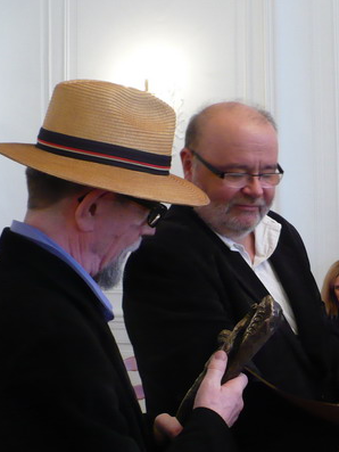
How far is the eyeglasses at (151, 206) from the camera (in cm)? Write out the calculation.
Opposite edges: (82, 195), (159, 222)
True size ≈ 13.3 cm
Apparent size = √((159 - 82)² + (222 - 195)²) = 82 px
Focal length ≈ 780 px
Distance from the camera = focal length × true size / apparent size = 780 × 13.3 / 82 = 126.5 cm
